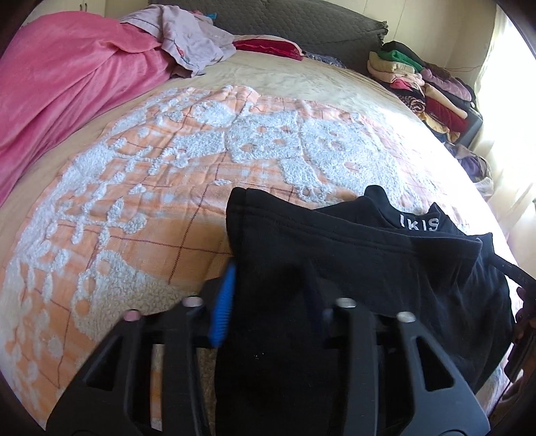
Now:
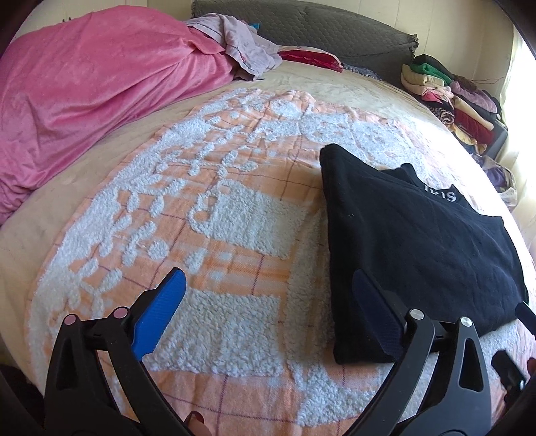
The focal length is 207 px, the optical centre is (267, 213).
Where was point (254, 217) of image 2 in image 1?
hidden
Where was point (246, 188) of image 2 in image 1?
[127, 265]
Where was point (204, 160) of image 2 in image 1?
[89, 216]
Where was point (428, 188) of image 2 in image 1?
[403, 219]
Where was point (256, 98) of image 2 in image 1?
[183, 101]
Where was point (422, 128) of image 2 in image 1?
[393, 120]
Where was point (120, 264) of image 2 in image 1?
[33, 355]
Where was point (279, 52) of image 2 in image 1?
[234, 42]
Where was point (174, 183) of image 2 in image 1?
[59, 256]
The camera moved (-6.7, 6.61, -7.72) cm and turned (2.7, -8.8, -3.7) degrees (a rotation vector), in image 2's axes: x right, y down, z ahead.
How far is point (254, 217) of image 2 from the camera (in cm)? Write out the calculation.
Match in image 1: hidden, so can't triangulate
Depth ≈ 19.6 cm
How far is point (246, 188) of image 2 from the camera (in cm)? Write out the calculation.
Match in image 1: (127, 265)
Lens distortion: too large to triangulate
Depth ≈ 21.8 cm
